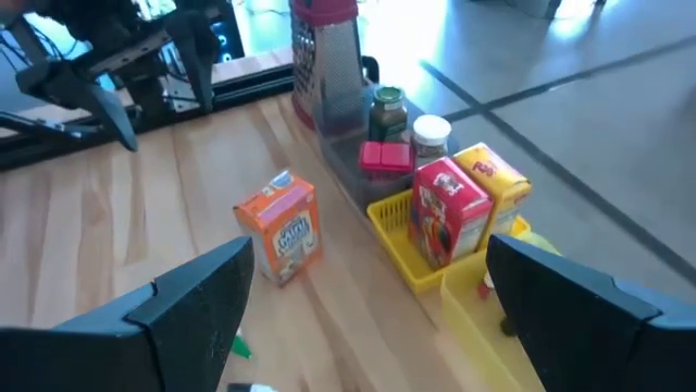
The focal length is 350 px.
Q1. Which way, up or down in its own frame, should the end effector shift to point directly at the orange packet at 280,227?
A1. Move down.

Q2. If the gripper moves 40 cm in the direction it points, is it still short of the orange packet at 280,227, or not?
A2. no

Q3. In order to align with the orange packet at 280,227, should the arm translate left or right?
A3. The orange packet at 280,227? left.

